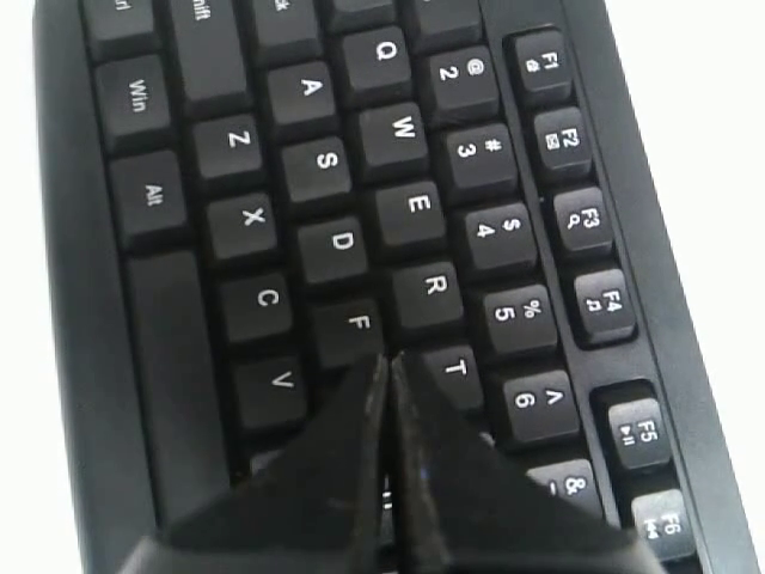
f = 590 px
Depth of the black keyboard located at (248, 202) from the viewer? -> Approximately 134mm.
